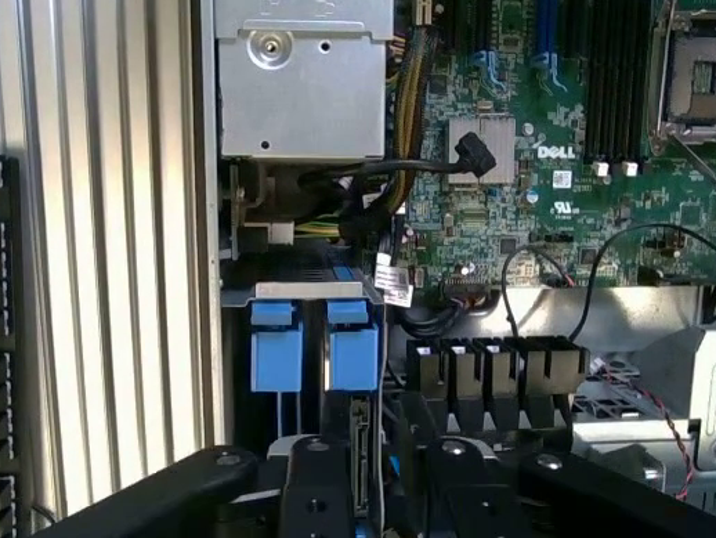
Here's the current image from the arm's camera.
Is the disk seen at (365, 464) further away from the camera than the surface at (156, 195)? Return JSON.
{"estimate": false}
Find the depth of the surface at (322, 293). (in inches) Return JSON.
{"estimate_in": 9.0}
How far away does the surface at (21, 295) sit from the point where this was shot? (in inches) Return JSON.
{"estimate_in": 14.0}
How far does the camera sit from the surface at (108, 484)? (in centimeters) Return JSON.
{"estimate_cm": 39.6}
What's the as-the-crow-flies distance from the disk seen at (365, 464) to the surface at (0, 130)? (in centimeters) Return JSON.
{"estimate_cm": 31.7}
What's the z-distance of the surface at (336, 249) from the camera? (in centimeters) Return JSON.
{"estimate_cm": 33.1}
